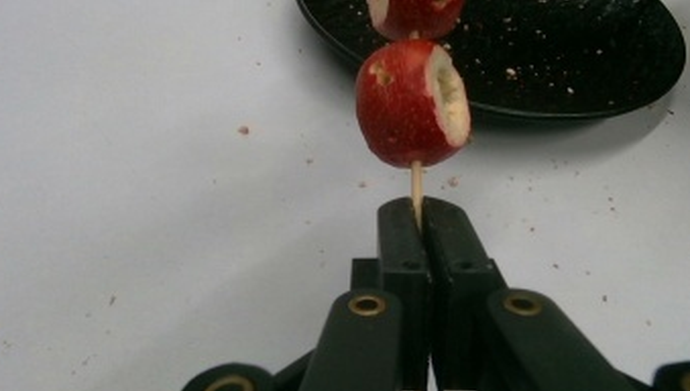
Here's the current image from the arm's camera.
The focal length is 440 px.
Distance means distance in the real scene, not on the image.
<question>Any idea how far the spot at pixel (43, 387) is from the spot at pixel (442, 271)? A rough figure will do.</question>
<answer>0.11 metres</answer>
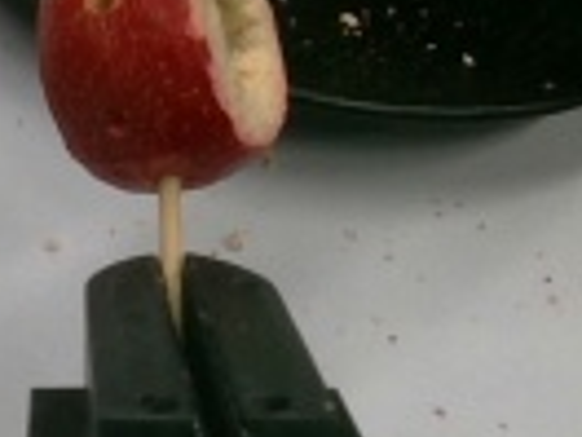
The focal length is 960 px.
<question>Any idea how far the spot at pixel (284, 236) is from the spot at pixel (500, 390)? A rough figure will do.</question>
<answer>0.05 metres</answer>
